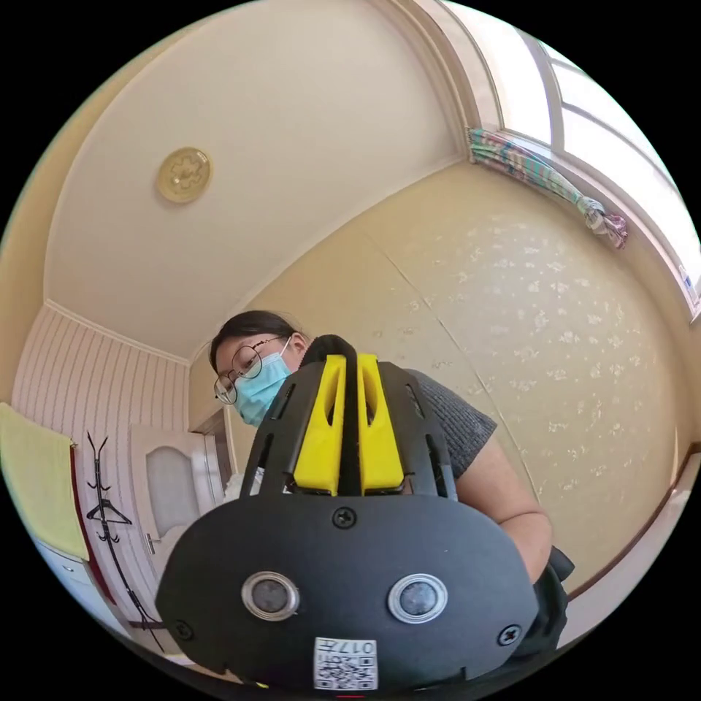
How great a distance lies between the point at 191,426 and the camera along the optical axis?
1861mm

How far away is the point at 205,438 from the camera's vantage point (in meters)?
1.952

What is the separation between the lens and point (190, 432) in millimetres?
1852

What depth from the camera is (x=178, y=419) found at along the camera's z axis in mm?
1802
